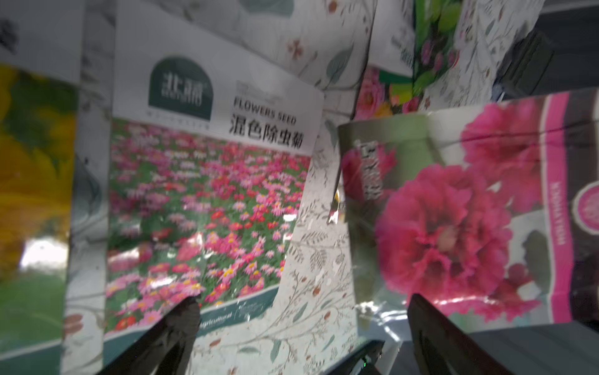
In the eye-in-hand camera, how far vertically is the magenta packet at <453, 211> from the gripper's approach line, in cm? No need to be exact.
That's 3 cm up, gripper frame.
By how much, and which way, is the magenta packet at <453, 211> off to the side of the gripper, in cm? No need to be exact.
For the magenta packet at <453, 211>: 7 cm to the right.
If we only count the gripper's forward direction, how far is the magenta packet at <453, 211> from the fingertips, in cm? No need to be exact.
Estimated 2 cm.
